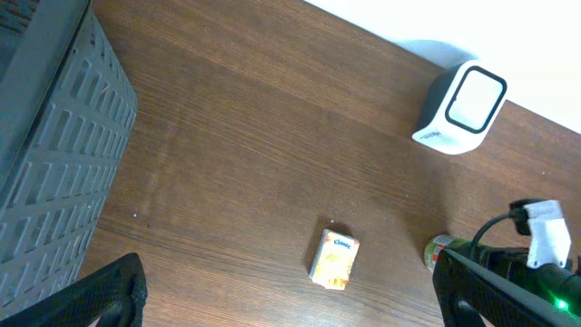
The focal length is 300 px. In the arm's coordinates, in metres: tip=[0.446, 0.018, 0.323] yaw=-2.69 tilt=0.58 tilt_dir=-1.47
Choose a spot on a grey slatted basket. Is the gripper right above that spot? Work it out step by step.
Grey slatted basket: at (54, 154)
Where the gripper would land: (238, 206)
Error right in the image ≈ -0.132 m
Error up in the image ≈ 0.046 m
Image right, in the arm's axes = (cos(yaw), sin(yaw)) = (cos(-2.69), sin(-2.69)) = (-0.900, -0.436)
Image up, in the arm's axes = (-sin(yaw), cos(yaw)) = (0.436, -0.900)
Move = error right * image right + error up * image up = -0.132 * (-0.900, -0.436) + 0.046 * (0.436, -0.900) = (0.139, 0.016) m
New position = tip + move = (0.446, 0.018) + (0.139, 0.016) = (0.585, 0.034) m
Distance to move = sqrt(0.139^2 + 0.016^2) = 0.140 m
Lined up (within 0.02 m)? 0.140 >= 0.02, so no
